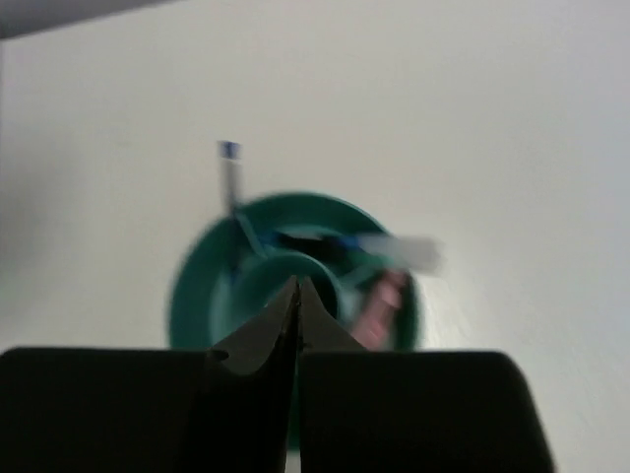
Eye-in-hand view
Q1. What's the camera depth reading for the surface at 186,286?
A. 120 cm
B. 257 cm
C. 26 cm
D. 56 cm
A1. C

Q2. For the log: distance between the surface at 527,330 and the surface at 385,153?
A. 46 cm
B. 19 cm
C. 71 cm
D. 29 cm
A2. B

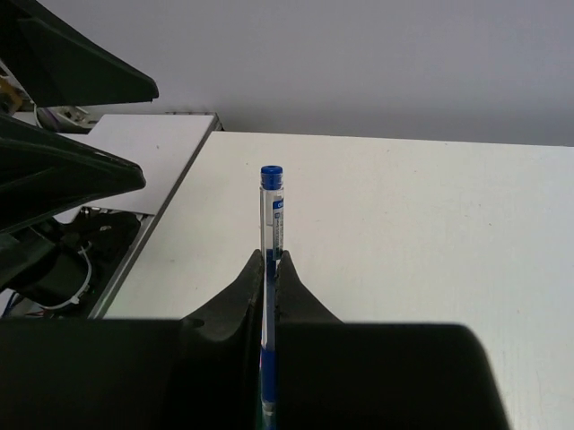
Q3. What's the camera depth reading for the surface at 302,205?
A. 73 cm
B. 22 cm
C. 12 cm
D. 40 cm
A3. D

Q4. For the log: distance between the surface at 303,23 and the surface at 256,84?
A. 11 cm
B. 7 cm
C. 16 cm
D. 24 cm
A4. A

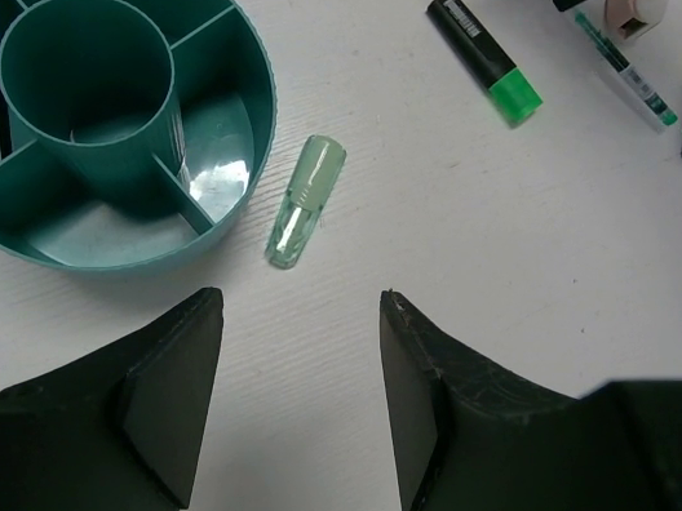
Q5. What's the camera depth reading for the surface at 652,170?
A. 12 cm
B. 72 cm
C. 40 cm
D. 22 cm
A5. C

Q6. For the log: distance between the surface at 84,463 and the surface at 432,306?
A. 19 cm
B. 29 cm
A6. B

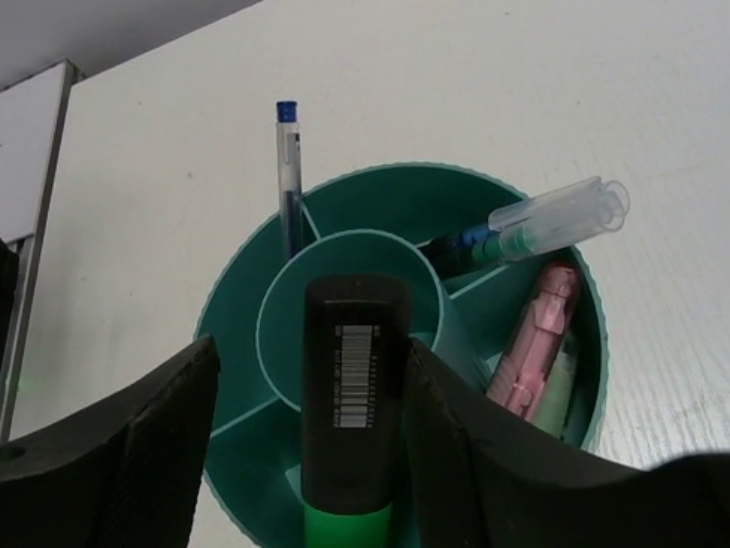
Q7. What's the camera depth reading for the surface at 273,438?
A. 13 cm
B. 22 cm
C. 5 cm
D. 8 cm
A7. B

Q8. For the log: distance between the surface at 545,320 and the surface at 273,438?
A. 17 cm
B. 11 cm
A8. B

